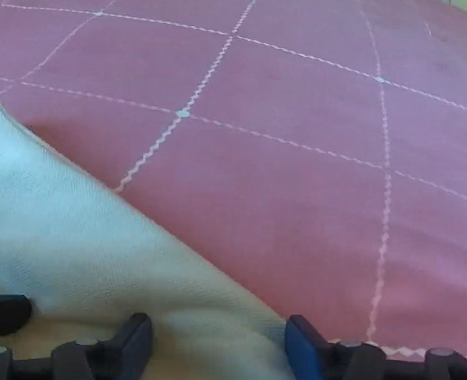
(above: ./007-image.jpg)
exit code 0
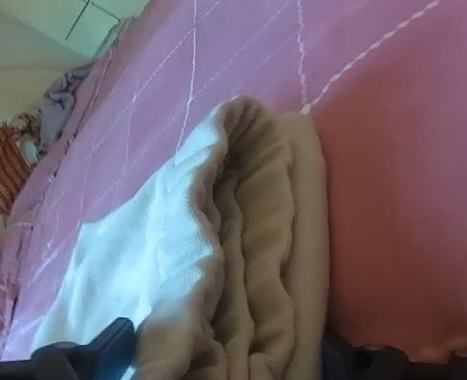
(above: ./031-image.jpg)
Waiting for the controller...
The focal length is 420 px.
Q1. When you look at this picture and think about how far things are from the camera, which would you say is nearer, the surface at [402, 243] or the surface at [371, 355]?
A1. The surface at [371, 355]

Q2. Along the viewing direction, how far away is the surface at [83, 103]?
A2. 53.3 inches

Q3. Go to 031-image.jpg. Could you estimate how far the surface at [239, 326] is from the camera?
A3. 5.2 inches

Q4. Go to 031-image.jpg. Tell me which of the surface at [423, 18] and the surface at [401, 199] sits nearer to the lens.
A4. The surface at [401, 199]

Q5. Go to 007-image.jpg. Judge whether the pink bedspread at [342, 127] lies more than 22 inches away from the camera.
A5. No

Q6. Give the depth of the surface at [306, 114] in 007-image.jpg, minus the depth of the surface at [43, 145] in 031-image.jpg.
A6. -40.3 inches

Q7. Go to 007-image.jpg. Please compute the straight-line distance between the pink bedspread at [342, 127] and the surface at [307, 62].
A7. 4.6 inches

